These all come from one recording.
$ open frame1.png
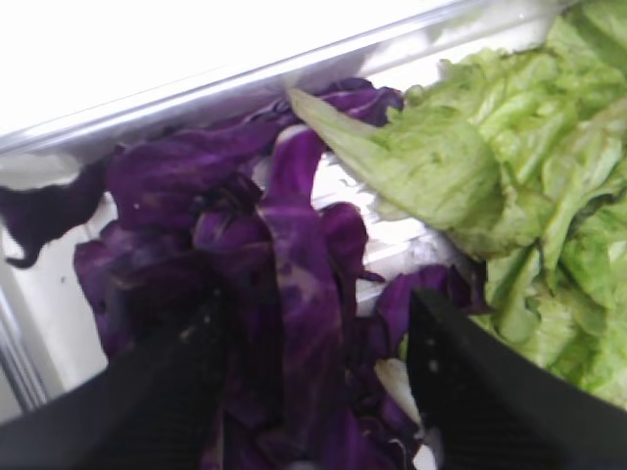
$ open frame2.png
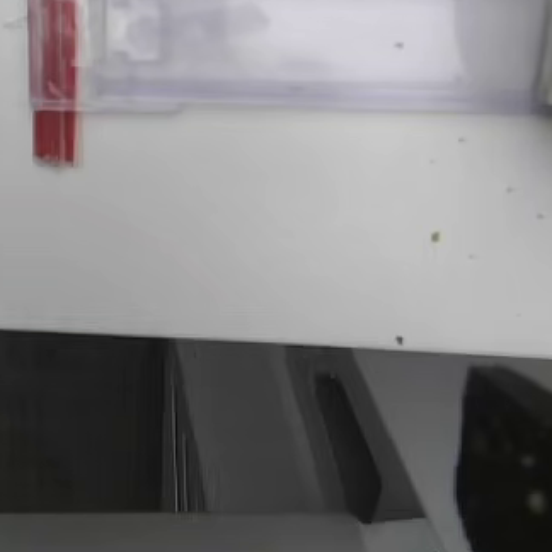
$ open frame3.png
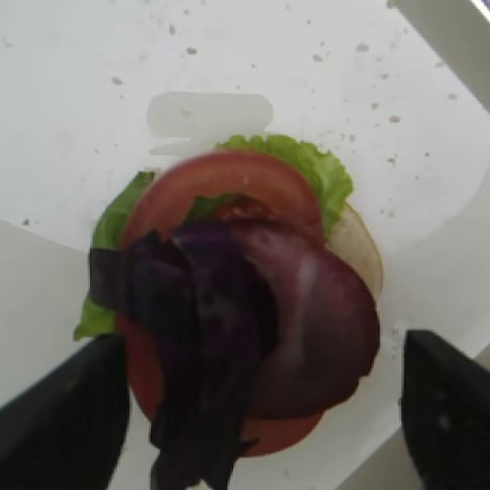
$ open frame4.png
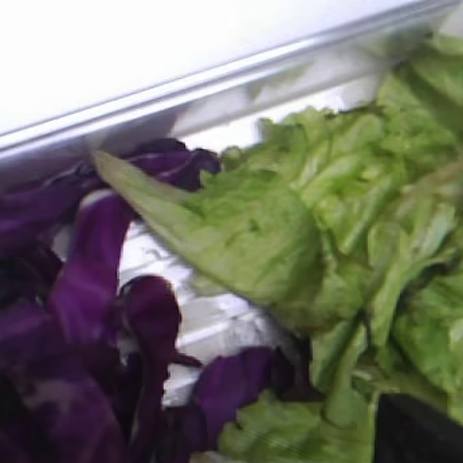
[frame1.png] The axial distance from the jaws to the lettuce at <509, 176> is 0.8 inches.
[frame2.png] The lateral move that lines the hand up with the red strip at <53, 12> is 1.1 inches left.
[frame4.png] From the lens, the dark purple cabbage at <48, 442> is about 6.0 inches away.
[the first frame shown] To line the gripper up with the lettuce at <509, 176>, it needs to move 2.0 inches right.
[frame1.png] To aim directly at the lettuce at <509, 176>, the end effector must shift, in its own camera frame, up.
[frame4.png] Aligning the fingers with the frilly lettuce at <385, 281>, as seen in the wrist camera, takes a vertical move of 0.5 inches up.
